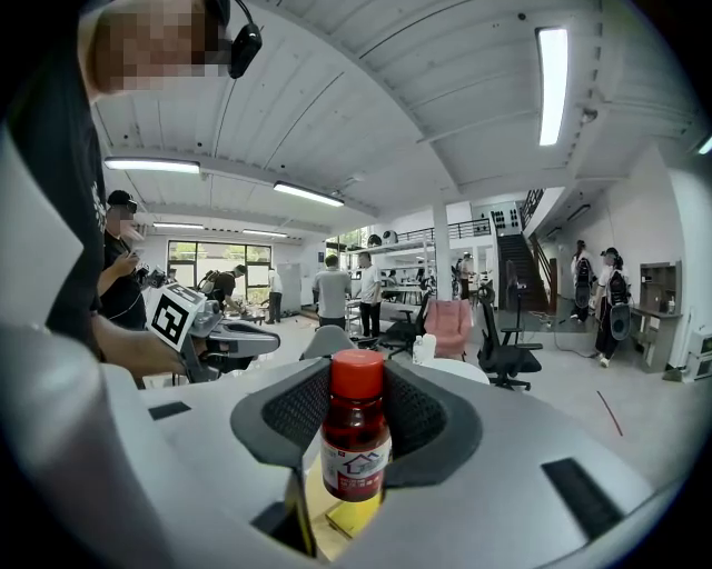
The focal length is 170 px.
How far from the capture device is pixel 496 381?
4.279 feet

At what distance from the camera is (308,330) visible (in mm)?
4154

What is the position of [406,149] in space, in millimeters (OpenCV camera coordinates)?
(663, -1739, 1863)

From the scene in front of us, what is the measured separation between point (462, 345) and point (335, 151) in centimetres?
306.6

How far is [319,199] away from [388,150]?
4.324 ft

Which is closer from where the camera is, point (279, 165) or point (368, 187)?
point (279, 165)

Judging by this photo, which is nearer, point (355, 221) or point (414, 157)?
point (414, 157)

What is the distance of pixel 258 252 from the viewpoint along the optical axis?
5370 mm

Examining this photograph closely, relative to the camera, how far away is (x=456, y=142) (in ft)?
5.251

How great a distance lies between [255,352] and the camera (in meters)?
0.219

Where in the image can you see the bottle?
[357,439]

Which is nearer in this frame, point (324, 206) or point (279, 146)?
point (279, 146)

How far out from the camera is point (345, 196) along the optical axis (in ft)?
10.735

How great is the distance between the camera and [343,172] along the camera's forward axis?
2.448m

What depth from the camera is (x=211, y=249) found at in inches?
179.76

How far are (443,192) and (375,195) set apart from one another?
135.1 cm

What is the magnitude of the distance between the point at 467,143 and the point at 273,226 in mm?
4535

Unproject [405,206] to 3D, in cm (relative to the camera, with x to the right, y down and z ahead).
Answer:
(108.9, -165.7, 350.7)
